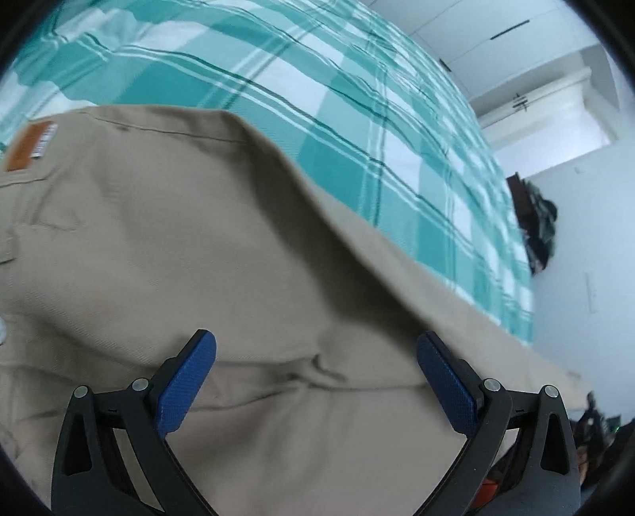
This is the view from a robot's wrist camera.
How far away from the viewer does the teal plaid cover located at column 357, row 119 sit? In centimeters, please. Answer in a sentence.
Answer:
In camera coordinates, the teal plaid cover located at column 357, row 119 has a depth of 26.3cm.
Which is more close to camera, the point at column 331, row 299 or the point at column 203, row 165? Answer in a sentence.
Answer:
Of the point at column 331, row 299 and the point at column 203, row 165, the one in front from the camera's view is the point at column 203, row 165.
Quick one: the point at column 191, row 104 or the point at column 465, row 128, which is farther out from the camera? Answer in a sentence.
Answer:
Out of the point at column 465, row 128 and the point at column 191, row 104, the one further from the camera is the point at column 465, row 128.
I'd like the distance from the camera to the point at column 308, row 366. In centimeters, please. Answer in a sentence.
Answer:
Along the camera's viewing axis, the point at column 308, row 366 is 14.7cm out.
